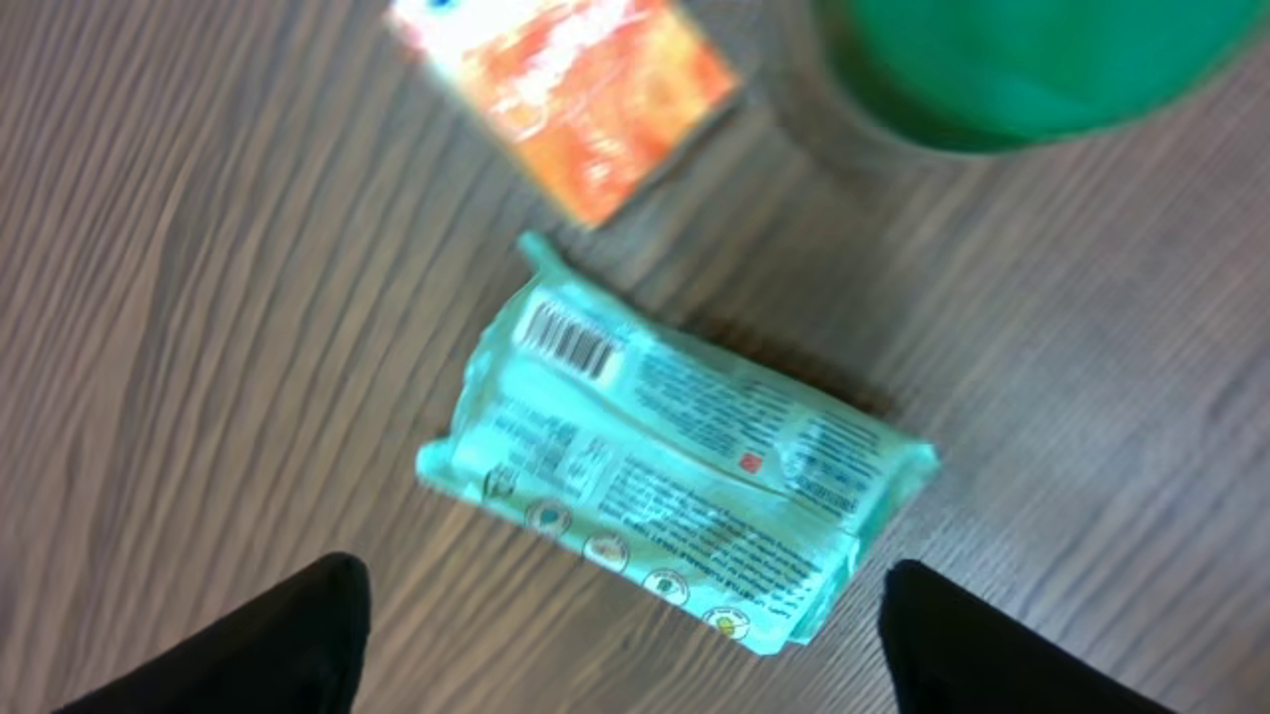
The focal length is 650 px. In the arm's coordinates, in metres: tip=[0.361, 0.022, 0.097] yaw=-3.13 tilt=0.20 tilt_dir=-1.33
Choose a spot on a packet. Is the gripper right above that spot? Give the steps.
Packet: at (707, 476)
Spot straight below the gripper: (645, 413)
Offset right in the picture ~ 0.017 m
Offset up in the picture ~ -0.016 m
Picture right, in the arm's axes = (cos(yaw), sin(yaw)) = (cos(-3.13), sin(-3.13)) = (-1.000, -0.012)
Picture up, in the arm's axes = (-sin(yaw), cos(yaw)) = (0.012, -1.000)
Move = offset right * picture right + offset up * picture up = 0.017 * (-1.000, -0.012) + (-0.016) * (0.012, -1.000) = (-0.017, 0.016) m
Target = tip + move = (0.361, 0.022) + (-0.017, 0.016) = (0.344, 0.038) m
Distance to move = sqrt((-0.017)**2 + 0.016**2) = 0.023 m
Lined up (within 0.02 m)? 0.023 >= 0.02, so no
